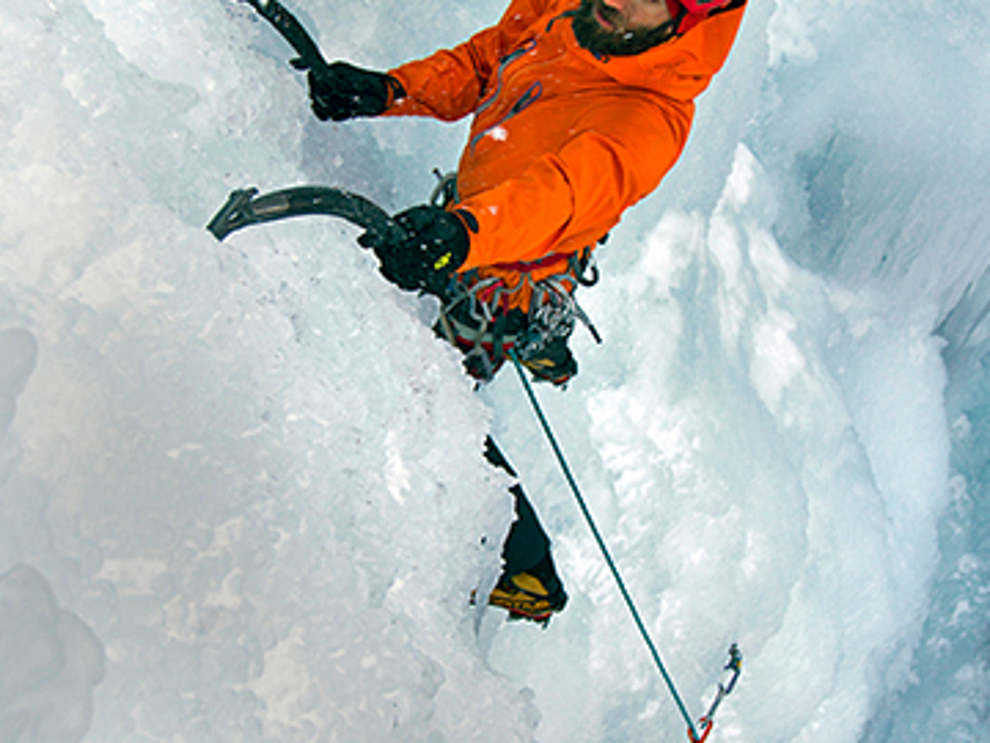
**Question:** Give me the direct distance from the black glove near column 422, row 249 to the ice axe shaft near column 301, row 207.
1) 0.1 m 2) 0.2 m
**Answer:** 2) 0.2 m

